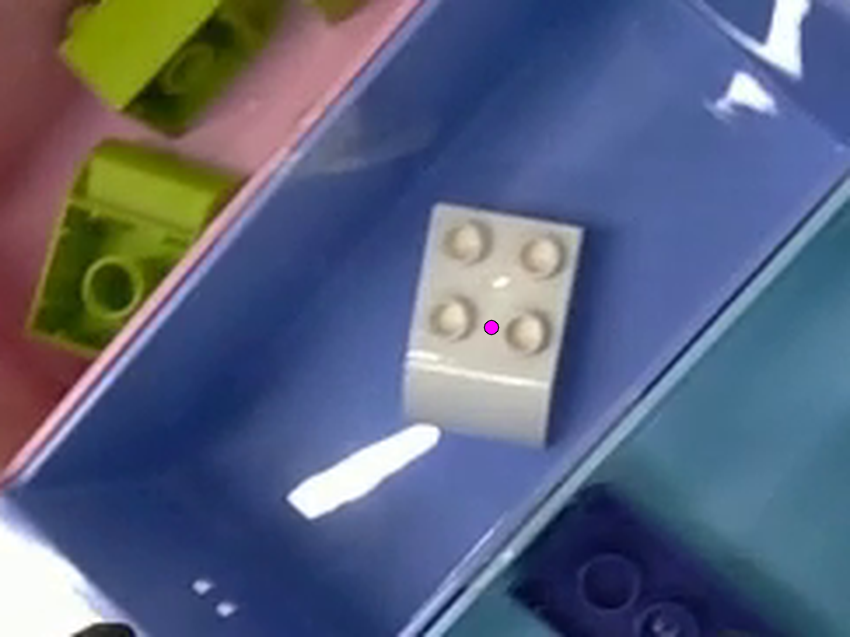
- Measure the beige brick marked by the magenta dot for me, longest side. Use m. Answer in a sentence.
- It comes to about 0.048 metres.
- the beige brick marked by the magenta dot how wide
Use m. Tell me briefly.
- Maybe 0.031 metres.
